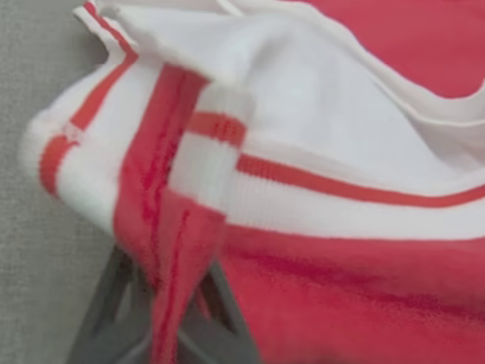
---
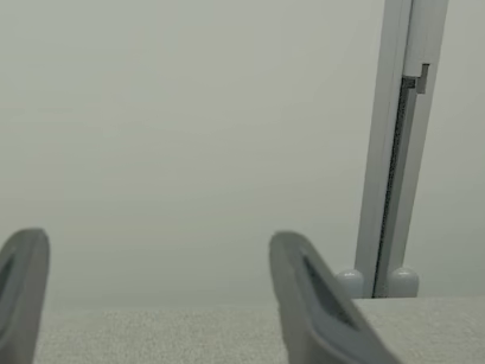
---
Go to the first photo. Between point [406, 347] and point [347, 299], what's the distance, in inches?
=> My estimate is 0.7 inches.
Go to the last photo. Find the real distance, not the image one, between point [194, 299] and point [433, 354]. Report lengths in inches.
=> My estimate is 15.9 inches.
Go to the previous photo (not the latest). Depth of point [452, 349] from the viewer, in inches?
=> Maybe 5.9 inches.
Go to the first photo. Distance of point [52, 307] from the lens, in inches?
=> About 5.4 inches.
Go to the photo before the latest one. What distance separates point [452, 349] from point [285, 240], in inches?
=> Straight line: 2.1 inches.
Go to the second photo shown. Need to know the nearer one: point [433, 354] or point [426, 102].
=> I'd say point [433, 354].
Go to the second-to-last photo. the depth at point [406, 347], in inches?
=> Approximately 5.7 inches.
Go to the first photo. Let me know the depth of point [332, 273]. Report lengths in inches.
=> About 5.6 inches from the camera.
